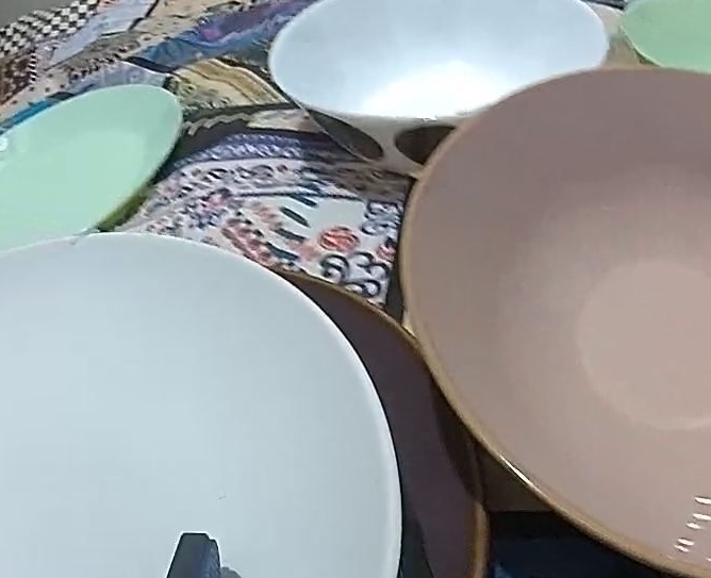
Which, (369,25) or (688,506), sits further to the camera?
(369,25)

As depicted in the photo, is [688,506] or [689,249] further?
[689,249]

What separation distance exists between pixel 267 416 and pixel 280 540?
2.8 cm

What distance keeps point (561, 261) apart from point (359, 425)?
0.10 metres

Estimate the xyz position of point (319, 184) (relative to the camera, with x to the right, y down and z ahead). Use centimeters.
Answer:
(-1.4, -4.3, 26.7)

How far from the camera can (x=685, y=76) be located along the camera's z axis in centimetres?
18.4

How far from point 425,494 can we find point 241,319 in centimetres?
5.8

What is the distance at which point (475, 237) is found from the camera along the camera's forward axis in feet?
0.56

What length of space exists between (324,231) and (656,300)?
0.12 m

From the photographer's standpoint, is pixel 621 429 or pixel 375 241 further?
pixel 375 241

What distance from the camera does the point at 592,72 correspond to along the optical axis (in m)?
0.19

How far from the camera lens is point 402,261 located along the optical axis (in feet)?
0.49

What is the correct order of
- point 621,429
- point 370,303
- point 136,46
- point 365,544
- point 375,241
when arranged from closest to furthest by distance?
1. point 365,544
2. point 621,429
3. point 370,303
4. point 375,241
5. point 136,46

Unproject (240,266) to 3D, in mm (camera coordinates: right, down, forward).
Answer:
(-28, -6, 159)

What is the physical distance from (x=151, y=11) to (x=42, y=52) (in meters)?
0.32

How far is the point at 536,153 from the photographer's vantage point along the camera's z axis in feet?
0.61

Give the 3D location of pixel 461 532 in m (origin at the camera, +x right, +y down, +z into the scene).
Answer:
(0.024, 0.052, 0.134)

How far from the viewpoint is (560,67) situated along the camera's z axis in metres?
0.27

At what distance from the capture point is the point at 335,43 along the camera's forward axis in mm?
308

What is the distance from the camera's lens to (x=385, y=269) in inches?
8.65

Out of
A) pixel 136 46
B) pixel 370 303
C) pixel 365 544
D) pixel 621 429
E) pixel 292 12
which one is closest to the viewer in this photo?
pixel 365 544

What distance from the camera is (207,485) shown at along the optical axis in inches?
5.21

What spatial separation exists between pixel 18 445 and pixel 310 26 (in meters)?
0.24
